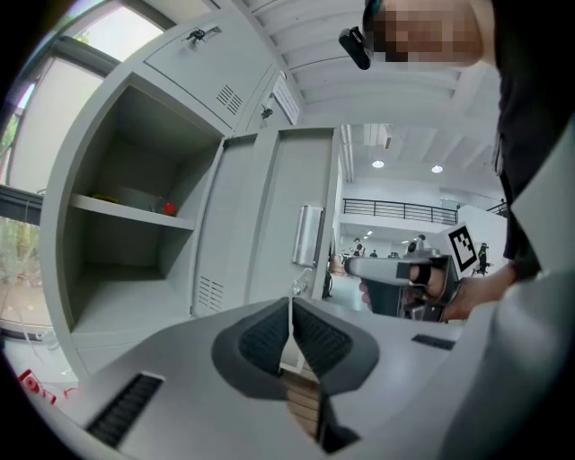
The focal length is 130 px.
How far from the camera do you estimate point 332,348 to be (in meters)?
0.061

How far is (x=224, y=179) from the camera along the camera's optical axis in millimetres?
281

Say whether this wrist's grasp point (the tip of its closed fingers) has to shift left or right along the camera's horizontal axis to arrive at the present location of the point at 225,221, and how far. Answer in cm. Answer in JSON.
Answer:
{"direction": "left", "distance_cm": 13.9}

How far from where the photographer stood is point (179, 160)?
1.332 ft

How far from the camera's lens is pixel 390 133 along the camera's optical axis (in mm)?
3067

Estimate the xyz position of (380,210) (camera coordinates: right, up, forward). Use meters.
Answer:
(4.081, 0.862, 5.337)

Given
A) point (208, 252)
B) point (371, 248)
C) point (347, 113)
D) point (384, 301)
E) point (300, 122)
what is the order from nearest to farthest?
point (384, 301) → point (208, 252) → point (300, 122) → point (347, 113) → point (371, 248)

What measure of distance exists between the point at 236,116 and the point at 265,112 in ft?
0.383

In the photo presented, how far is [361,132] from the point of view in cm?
368.2

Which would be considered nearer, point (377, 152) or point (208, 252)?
point (208, 252)

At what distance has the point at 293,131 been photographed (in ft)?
0.720

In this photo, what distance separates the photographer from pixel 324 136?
209mm

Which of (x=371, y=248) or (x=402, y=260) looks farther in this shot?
(x=371, y=248)

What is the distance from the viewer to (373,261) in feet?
0.474

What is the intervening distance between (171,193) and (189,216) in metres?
0.239

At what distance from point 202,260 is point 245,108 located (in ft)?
1.352

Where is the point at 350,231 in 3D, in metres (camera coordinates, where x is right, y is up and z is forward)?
(3.031, -0.065, 6.272)

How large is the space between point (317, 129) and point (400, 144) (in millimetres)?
5543

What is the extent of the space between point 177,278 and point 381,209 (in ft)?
22.197

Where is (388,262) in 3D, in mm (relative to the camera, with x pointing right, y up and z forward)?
(117, -38, 136)

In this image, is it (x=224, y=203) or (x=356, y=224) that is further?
(x=356, y=224)

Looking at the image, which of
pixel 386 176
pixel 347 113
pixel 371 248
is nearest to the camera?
pixel 347 113

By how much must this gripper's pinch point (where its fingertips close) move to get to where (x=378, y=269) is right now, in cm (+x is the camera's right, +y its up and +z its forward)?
(9.8, 0.6, 3.0)

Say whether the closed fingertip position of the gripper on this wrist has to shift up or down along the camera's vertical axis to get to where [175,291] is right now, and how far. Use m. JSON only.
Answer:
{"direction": "down", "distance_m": 0.128}

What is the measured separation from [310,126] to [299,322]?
281 mm

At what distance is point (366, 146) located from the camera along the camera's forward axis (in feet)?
13.491

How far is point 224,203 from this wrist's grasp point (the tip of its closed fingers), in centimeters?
24.6
